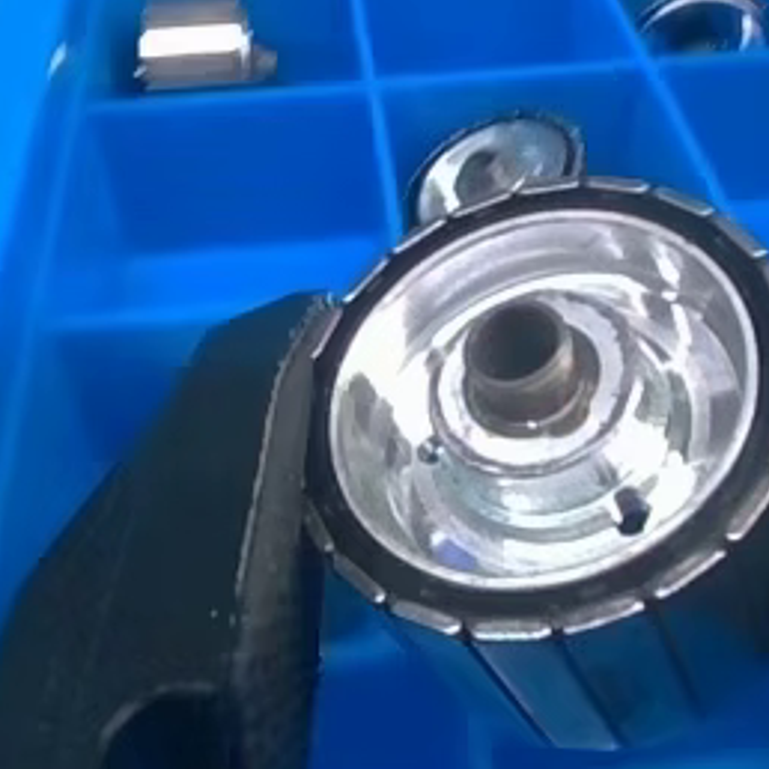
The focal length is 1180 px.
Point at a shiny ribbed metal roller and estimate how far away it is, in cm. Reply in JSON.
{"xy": [561, 460], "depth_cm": 8.3}
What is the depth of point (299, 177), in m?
0.220
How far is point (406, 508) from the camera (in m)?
0.085
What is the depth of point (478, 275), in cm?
9.8
